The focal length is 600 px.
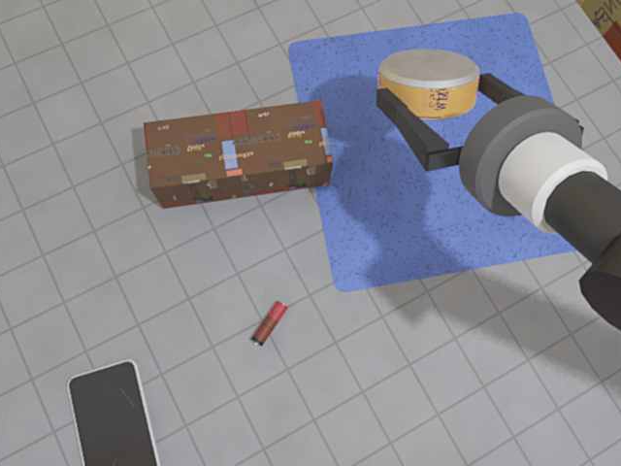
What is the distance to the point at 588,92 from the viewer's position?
2.439ft

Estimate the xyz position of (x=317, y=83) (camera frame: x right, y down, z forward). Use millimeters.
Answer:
(9, -181, 730)

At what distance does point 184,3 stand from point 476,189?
0.519m

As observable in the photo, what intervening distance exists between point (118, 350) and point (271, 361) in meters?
0.160

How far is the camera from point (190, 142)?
2.061 ft

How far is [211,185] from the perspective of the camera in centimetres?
63.5

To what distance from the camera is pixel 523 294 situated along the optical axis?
66.9 cm

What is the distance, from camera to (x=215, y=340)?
2.111 feet

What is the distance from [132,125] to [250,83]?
0.486ft

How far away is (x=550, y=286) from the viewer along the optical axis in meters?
0.673

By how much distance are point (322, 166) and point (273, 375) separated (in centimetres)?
22.7

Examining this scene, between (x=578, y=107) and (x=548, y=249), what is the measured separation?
19.4 centimetres

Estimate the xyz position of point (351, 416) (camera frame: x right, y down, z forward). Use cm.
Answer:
(4.3, 19.3, 62.7)

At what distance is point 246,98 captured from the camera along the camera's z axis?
723 millimetres

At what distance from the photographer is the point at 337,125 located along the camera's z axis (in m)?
0.716

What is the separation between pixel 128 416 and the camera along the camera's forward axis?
0.611m

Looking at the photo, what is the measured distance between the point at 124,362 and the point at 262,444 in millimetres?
165

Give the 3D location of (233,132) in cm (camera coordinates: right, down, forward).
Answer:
(-8.1, -10.6, 63.3)
